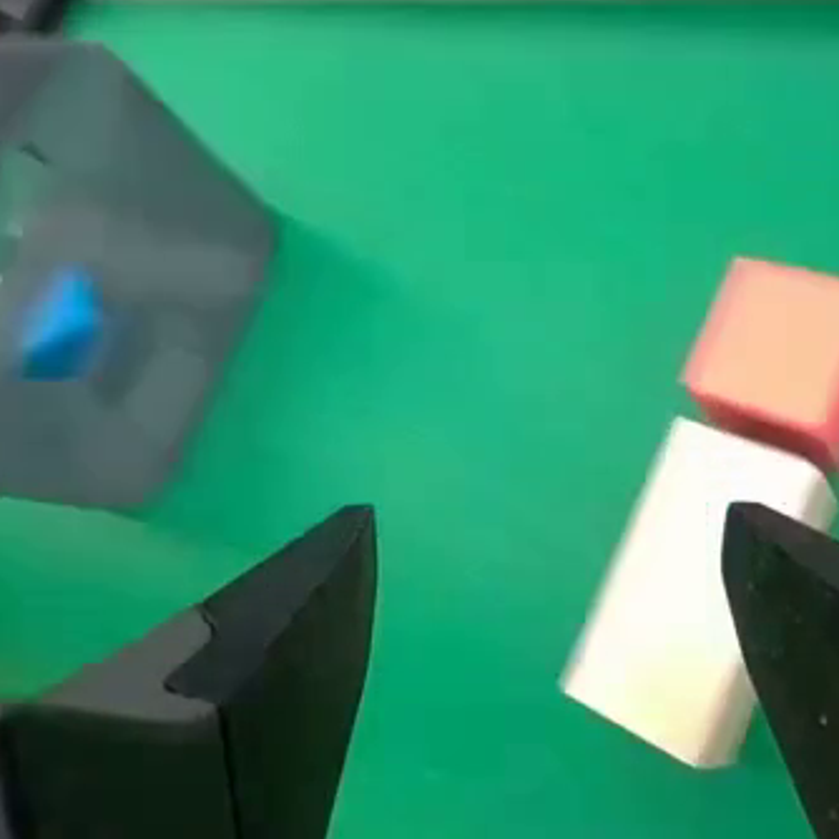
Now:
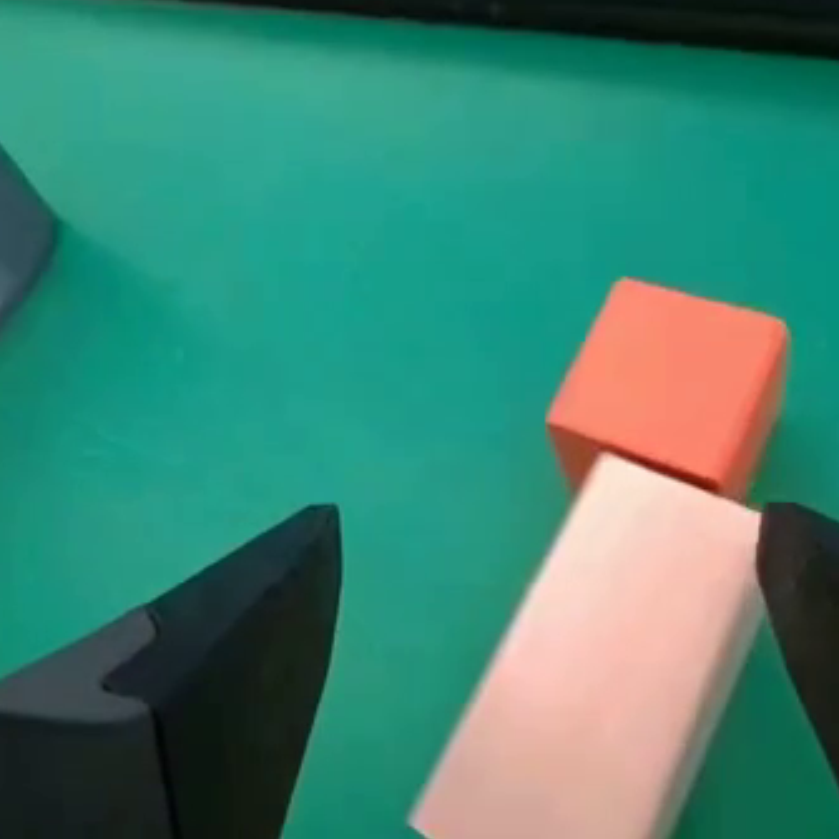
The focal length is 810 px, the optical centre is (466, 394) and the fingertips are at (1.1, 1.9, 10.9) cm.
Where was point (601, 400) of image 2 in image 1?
[722, 368]
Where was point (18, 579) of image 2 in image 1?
[293, 509]
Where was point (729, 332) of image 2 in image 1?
[829, 307]
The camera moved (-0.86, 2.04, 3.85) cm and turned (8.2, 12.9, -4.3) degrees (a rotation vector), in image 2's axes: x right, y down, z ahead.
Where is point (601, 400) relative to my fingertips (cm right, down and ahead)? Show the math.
In image 1: (722, 368)
Lens distortion: small
Corrected for the turn = (722, 368) rotated by (-8.2, -12.9, 4.3) degrees = (530, 495)
Parallax in y = 495 - 400 = 95 px
Pixels from centre = 495 - 394 = 101 px
Depth = (focal length · move down - pixels from centre · move ahead) / parallax = (810 · 2.04 - 101 · 3.85) / 95 = (1652.4 - 388.85) / 95 = 1263.55 / 95 = 13.3 cm
Right of the camera = (x - centre x) · depth / focal length = (601 - 466) · 13.3 / 810 = 2.2 cm
Down from the camera = (y - centre y) · depth / focal length = (400 - 394) · 13.3 / 810 = 0.1 cm
From the fingertips = (right, down, depth) - fingertips = (2.2, 0.1, 13.3) - (1.1, 1.9, 10.9) = (1.1, -1.8, 2.4) cm
Between the fingers? no
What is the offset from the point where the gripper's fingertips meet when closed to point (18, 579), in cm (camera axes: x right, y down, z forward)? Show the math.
In image 1: (293, 509)
Lens distortion: small
Corrected for the turn = (293, 509) rotated by (-8.2, -12.9, 4.3) degrees = (66, 623)
Parallax in x = 66 - 18 = 48 px
Pixels from centre = 66 - 466 = -400 px
Depth = (focal length · move right - pixels from centre · move ahead) / parallax = (810 · (-0.86) - (-400) · 3.85) / 48 = (-696.6 - (-1540)) / 48 = 843.4 / 48 = 17.6 cm
Right of the camera = (x - centre x) · depth / focal length = (18 - 466) · 17.6 / 810 = -9.7 cm
Down from the camera = (y - centre y) · depth / focal length = (579 - 394) · 17.6 / 810 = 4.0 cm
From the fingertips = (right, down, depth) - fingertips = (-9.7, 4.0, 17.6) - (1.1, 1.9, 10.9) = (-10.8, 2.1, 6.7) cm
Between the fingers? no
